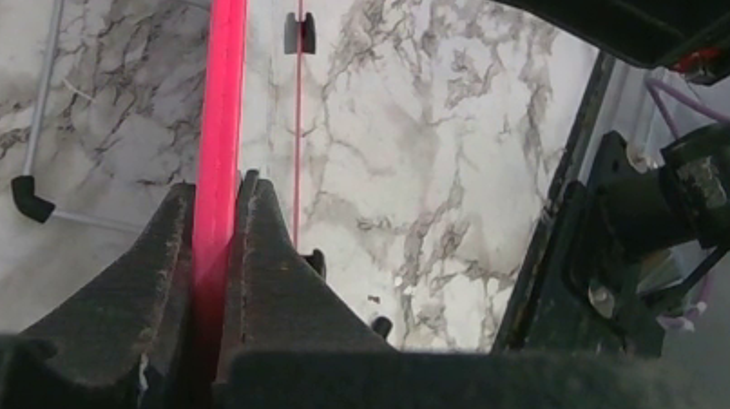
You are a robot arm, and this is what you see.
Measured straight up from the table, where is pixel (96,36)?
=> 0.000 meters.
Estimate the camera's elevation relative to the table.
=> 0.349 meters.
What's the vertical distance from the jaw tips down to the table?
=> 0.230 meters.
